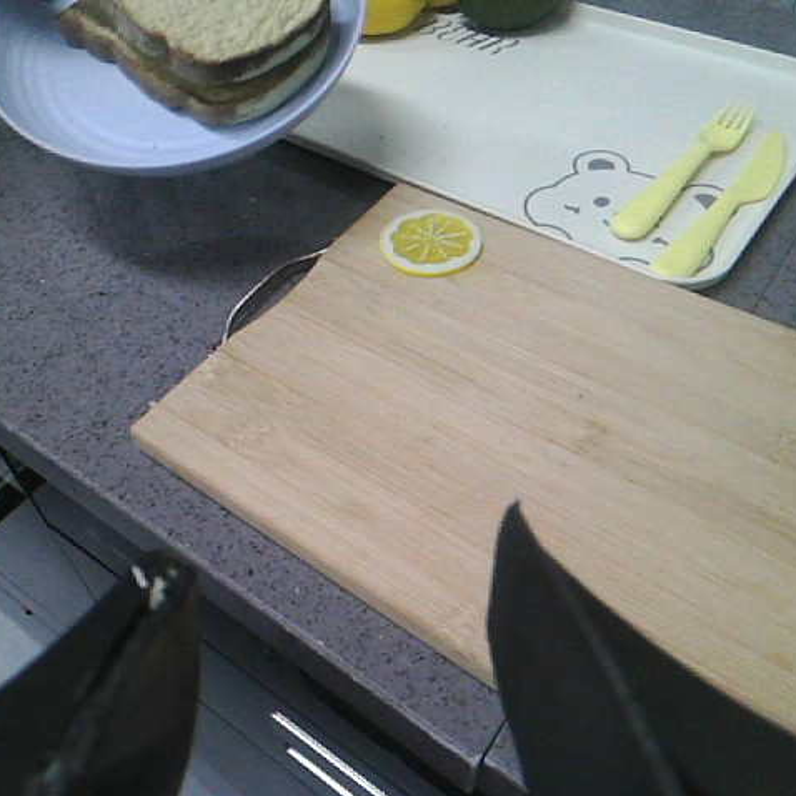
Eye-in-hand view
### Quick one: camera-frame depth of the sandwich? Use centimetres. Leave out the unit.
43.9

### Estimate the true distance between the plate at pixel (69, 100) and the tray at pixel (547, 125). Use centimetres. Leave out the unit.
31.5

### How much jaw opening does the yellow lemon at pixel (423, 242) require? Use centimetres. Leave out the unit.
5.8

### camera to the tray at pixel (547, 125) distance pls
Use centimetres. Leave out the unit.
56.8

